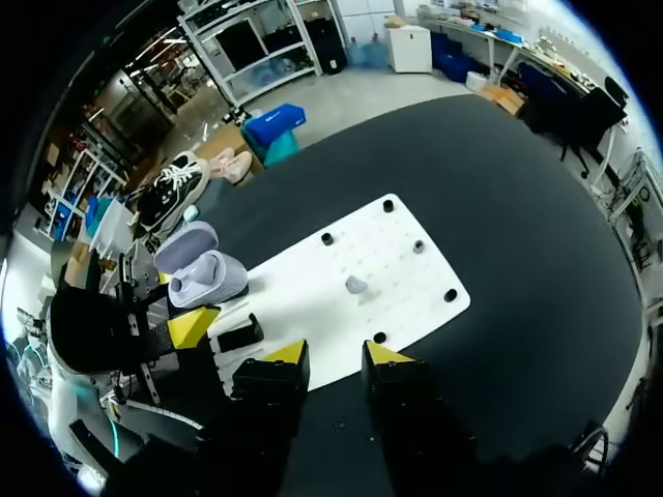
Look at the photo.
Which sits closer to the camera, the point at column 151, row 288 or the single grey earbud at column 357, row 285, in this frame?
the point at column 151, row 288

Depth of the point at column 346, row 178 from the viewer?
about 29.2 centimeters

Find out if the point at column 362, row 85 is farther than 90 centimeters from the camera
yes

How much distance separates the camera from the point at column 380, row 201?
about 25.5 centimeters

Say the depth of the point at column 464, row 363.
about 17.4 centimeters

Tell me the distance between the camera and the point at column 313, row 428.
about 18.3 centimeters

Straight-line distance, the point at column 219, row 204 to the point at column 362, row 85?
about 232.5 centimeters

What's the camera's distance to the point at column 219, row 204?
about 34.6 centimeters

